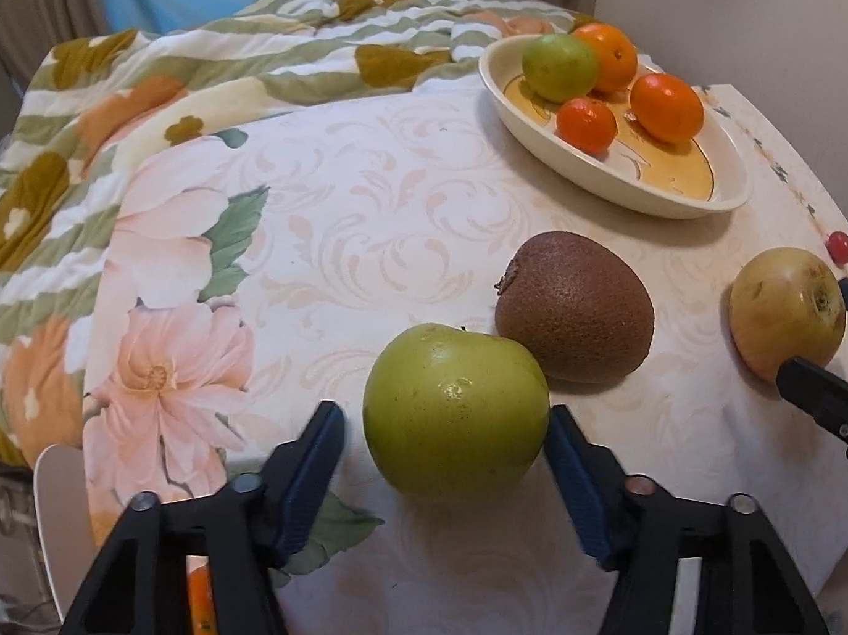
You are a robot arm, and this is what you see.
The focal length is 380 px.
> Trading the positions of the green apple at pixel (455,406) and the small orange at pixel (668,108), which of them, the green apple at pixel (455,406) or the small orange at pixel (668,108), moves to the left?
the small orange
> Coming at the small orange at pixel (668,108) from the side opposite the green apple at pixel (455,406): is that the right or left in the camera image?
right
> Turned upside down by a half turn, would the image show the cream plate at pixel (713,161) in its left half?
yes
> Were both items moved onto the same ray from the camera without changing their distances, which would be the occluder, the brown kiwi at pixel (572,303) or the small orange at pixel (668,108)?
the brown kiwi
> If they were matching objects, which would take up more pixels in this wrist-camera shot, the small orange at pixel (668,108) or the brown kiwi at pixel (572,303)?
the brown kiwi
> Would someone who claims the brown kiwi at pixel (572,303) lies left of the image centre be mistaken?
yes
